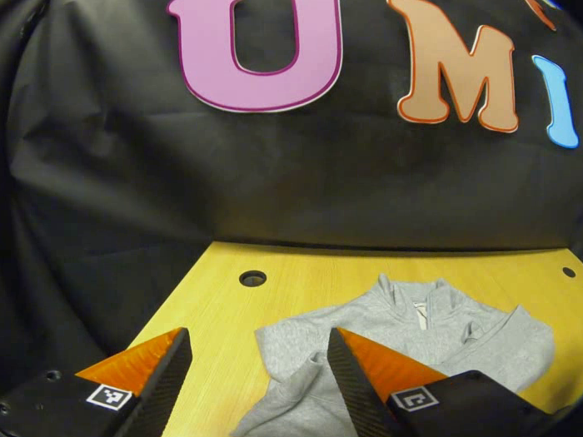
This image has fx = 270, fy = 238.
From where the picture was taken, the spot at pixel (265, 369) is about 29.1 centimetres away.
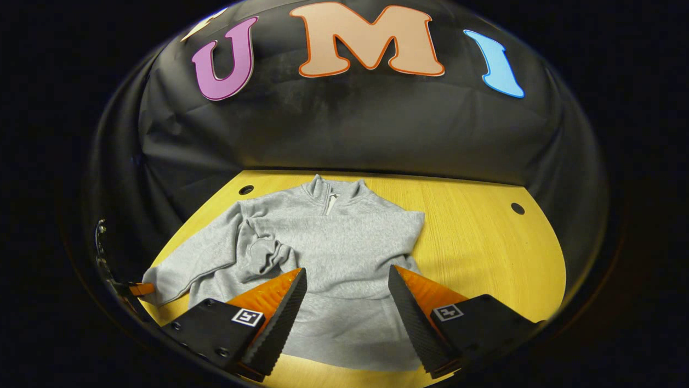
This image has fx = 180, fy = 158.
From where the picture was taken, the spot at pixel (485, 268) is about 22.5 centimetres away.
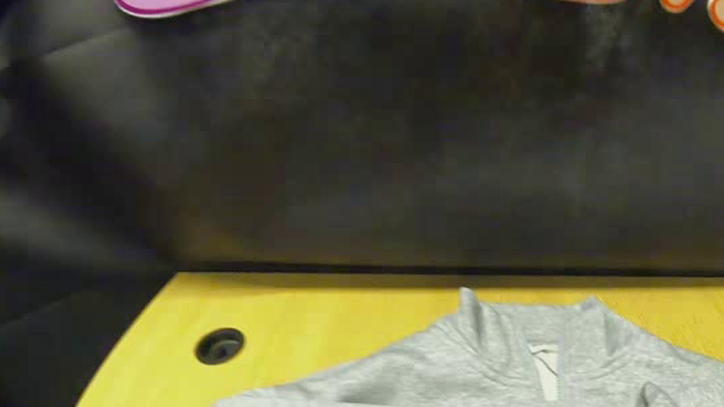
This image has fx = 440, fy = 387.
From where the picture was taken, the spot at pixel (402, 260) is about 41.8 centimetres away.
